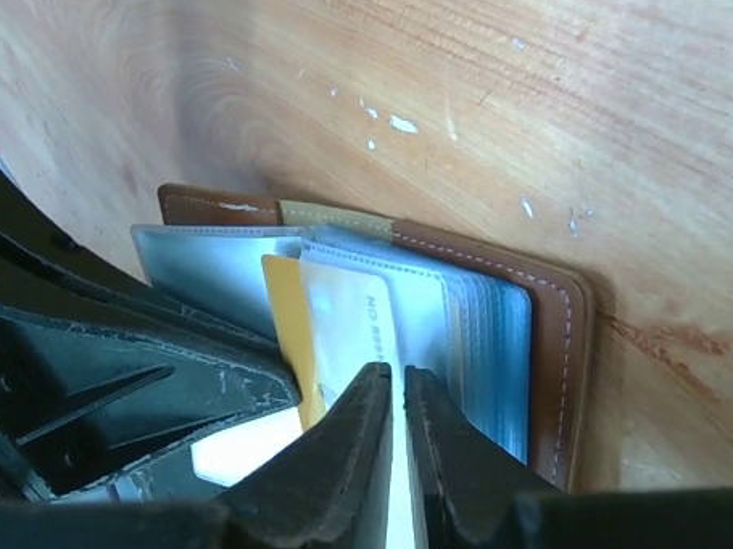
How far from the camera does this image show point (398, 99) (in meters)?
0.152

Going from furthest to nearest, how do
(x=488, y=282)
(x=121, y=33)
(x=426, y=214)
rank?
(x=121, y=33) > (x=426, y=214) > (x=488, y=282)

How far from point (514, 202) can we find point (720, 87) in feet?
0.147

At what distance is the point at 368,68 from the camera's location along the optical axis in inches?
6.21

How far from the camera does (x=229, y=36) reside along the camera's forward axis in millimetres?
206

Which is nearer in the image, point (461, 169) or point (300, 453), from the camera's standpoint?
point (300, 453)

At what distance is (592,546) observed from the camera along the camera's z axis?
31 millimetres

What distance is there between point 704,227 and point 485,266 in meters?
0.046

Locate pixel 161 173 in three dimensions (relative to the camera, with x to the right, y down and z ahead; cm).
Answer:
(-8.0, -4.0, 28.1)

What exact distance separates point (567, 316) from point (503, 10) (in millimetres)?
56

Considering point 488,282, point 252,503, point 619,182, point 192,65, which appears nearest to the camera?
point 252,503

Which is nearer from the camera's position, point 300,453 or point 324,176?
point 300,453

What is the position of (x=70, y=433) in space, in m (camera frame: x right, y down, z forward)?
(-0.085, 0.046, 0.203)

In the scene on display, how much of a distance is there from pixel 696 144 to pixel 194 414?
0.154 meters

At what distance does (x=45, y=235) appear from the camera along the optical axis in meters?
0.206

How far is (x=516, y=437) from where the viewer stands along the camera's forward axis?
138 millimetres

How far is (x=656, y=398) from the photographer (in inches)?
4.60

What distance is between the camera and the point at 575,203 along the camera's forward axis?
12.0 centimetres

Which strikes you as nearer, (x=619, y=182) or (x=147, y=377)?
(x=619, y=182)

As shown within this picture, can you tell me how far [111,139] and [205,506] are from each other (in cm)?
31.1

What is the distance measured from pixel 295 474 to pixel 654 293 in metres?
0.066

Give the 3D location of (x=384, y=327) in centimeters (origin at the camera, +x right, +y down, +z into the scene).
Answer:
(0.4, 1.2, 15.8)

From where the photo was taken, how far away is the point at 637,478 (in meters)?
0.125
